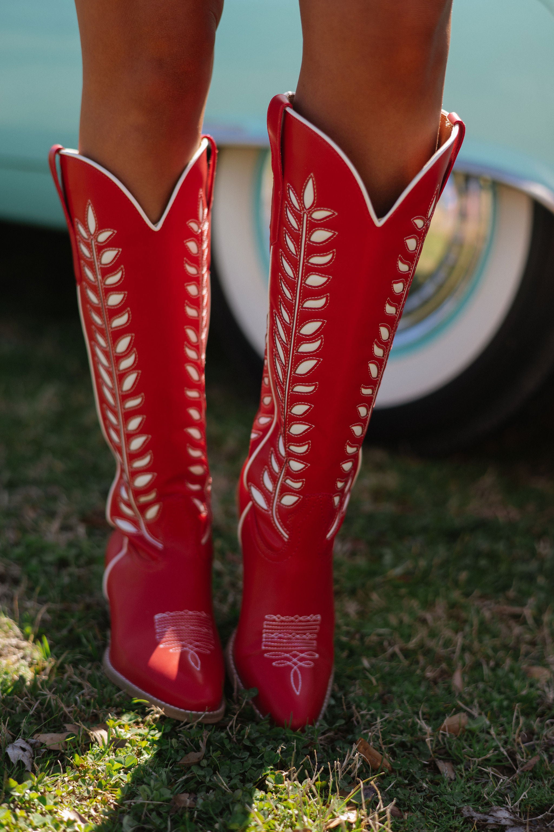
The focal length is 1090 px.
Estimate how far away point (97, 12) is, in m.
0.764
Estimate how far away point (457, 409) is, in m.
1.239
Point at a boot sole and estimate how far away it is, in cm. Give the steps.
Location: (158, 701)
Edges: (104, 672), (218, 721)
Span in pixels = √((218 - 104)² + (721 - 672)²) = 124 px
Real span ≈ 9.4 cm
Depth = focal length · real span / span in pixels = 1090 · 9.4 / 124 = 82.6 cm
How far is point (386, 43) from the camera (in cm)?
70.1
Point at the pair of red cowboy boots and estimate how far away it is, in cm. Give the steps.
Location: (290, 420)
Edges: (200, 720), (280, 96)
Span in pixels = √((280 - 200)² + (720 - 96)²) = 629 px
Real span ≈ 48.4 cm
Depth = focal length · real span / span in pixels = 1090 · 48.4 / 629 = 83.9 cm
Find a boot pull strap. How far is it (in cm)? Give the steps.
Location: (276, 157)
Edges: (272, 244), (277, 96)
Span in pixels = √((277 - 272)² + (244 - 96)²) = 148 px
Real span ≈ 10.2 cm
Depth = focal length · real span / span in pixels = 1090 · 10.2 / 148 = 75.1 cm
